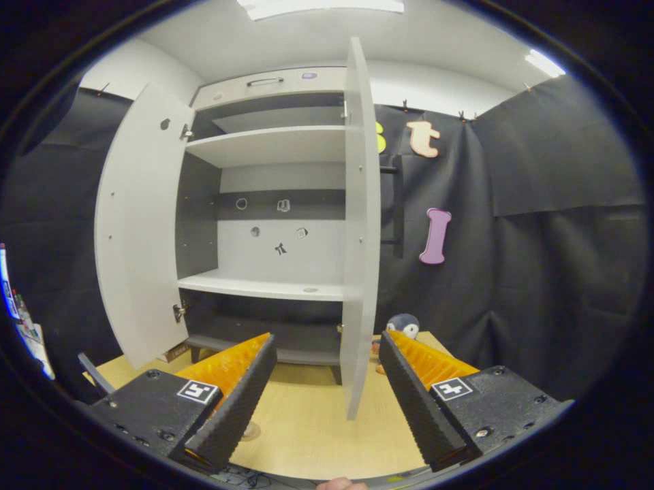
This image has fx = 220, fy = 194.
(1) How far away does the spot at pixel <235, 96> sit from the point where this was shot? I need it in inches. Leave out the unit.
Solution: 17.7
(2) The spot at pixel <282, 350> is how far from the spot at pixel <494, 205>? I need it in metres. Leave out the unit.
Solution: 1.210
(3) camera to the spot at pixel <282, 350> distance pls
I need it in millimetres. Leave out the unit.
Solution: 561
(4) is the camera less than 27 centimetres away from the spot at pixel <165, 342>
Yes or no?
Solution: no
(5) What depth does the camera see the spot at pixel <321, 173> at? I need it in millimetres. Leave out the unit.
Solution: 742
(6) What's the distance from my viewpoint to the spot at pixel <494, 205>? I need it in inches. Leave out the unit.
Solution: 34.9
